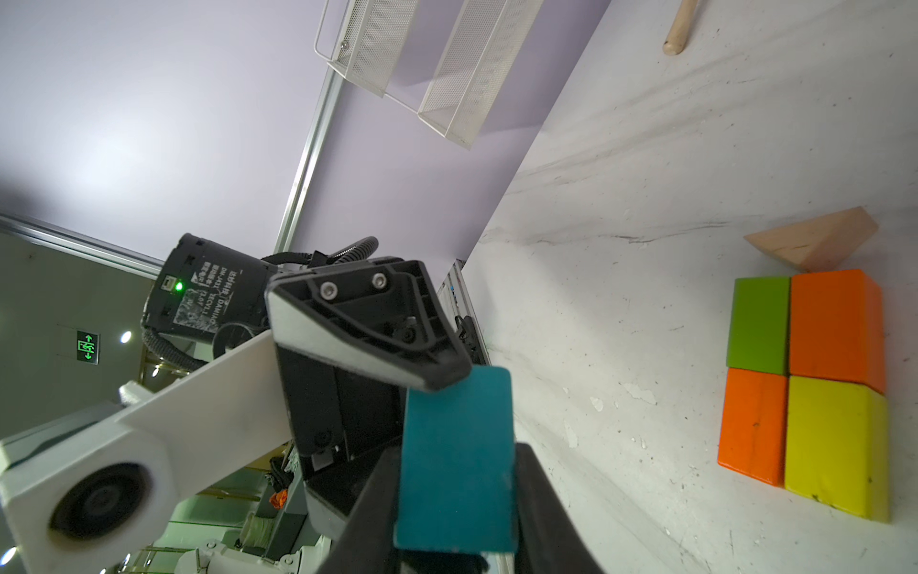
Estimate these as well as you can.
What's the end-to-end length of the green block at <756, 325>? About 6.0 cm.
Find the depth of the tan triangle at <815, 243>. About 20.1 cm.
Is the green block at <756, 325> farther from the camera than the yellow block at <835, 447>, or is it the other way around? The green block.
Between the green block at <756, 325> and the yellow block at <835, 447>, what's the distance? About 7.1 cm.
